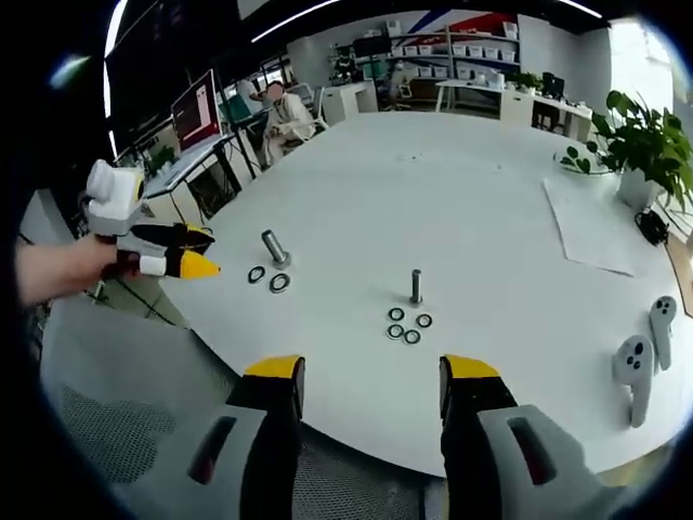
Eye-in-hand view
### I need the actual distance from pixel (340,436) to the thinner stud seen at (416,287), not the on-screen one. Roughly is fine. Answer in a sentence.
Taking depth into account, pixel (340,436) and the thinner stud seen at (416,287) are 182 mm apart.

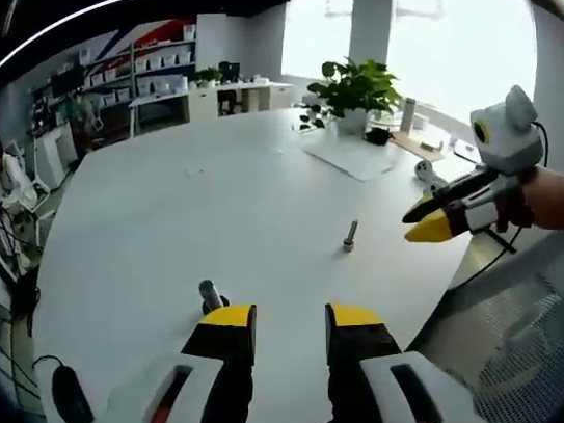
### I need the actual distance from the white table seen at (199,194) to the slimmer threaded stud seen at (350,235), not the on-screen one. Roughly is fine. Answer in a sentence.
Taking depth into account, the white table seen at (199,194) and the slimmer threaded stud seen at (350,235) are 335 mm apart.

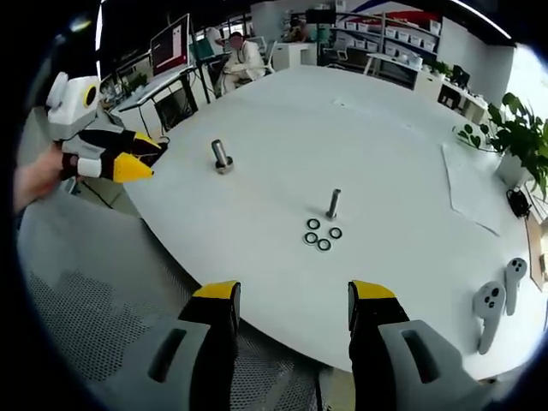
### I need the actual distance from pixel (267,84) to the round white table seen at (385,154), not the on-screen one. Roughly is fine. Answer in a sentence.
Taking depth into account, pixel (267,84) and the round white table seen at (385,154) are 613 mm apart.

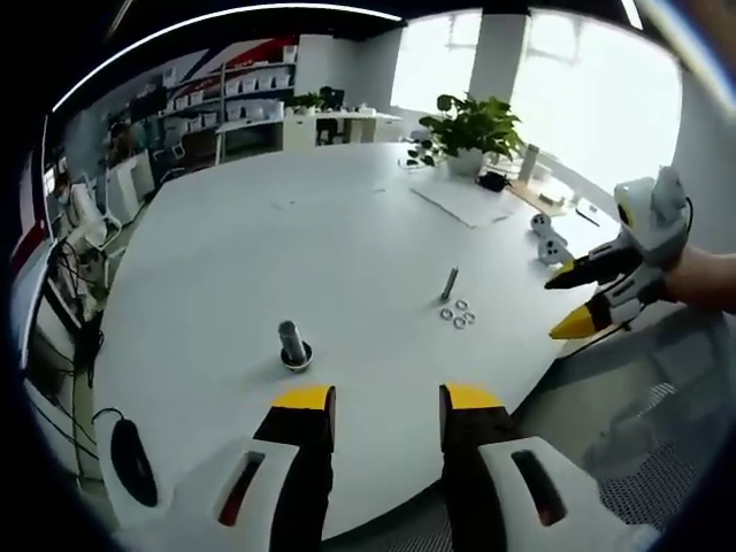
### I need the actual distance from the thick stud seen at (292,345) to the thin stud seen at (449,283), not the on-screen one. Roughly is fine. Answer in a sentence.
Taking depth into account, the thick stud seen at (292,345) and the thin stud seen at (449,283) are 222 mm apart.

